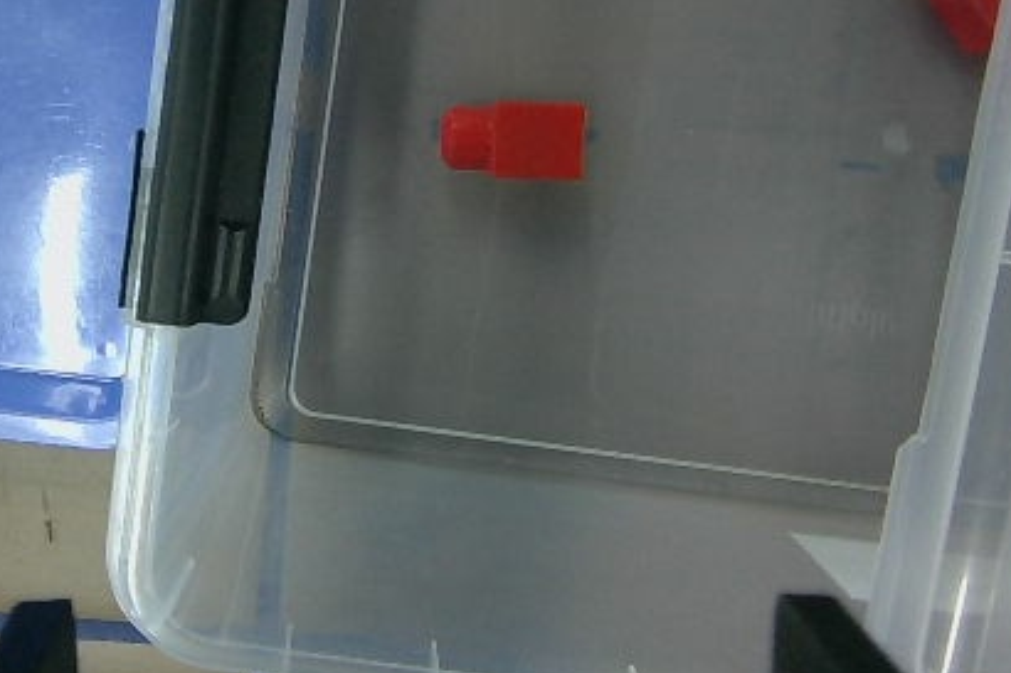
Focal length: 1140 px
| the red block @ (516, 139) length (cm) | 5.7 |
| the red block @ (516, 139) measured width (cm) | 3.0 |
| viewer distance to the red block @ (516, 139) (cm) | 46.2 |
